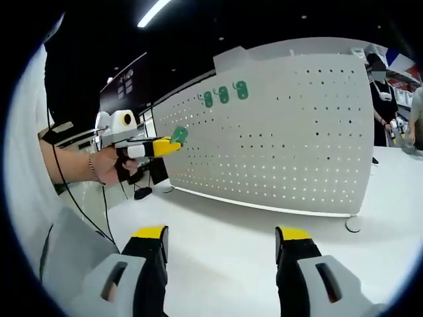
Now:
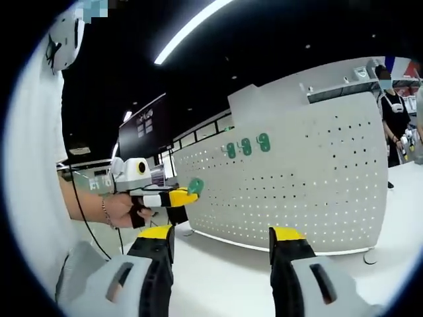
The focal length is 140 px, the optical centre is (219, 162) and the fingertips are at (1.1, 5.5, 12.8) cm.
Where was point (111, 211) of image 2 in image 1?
[97, 167]
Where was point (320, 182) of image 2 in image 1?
[300, 135]
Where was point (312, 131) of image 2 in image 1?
[292, 81]
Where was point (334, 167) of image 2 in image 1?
[315, 120]
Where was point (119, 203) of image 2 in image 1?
[105, 158]
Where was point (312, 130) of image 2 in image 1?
[292, 80]
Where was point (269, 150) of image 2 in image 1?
[247, 97]
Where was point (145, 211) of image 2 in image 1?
[130, 162]
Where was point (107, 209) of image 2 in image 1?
[94, 165]
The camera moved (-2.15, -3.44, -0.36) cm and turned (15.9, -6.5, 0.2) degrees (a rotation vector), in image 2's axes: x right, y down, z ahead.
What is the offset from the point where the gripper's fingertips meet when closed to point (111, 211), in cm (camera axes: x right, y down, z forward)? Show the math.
Same point in image 1: (97, 167)
Lens distortion: too large to triangulate
Depth ≈ 21.0 cm
Right of the camera ≈ -22.1 cm
Down from the camera ≈ 10.1 cm
From the fingertips = (right, down, depth) - fingertips = (-22.1, 10.1, 21.0) - (1.1, 5.5, 12.8) = (-23.2, 4.6, 8.2) cm
Between the fingers? no
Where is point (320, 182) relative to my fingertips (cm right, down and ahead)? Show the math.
Same point in image 1: (300, 135)
Lens distortion: too large to triangulate
Depth ≈ 24.1 cm
Right of the camera ≈ 21.8 cm
Down from the camera ≈ 4.3 cm
From the fingertips = (right, down, depth) - fingertips = (21.8, 4.3, 24.1) - (1.1, 5.5, 12.8) = (20.7, -1.2, 11.3) cm
Between the fingers? no
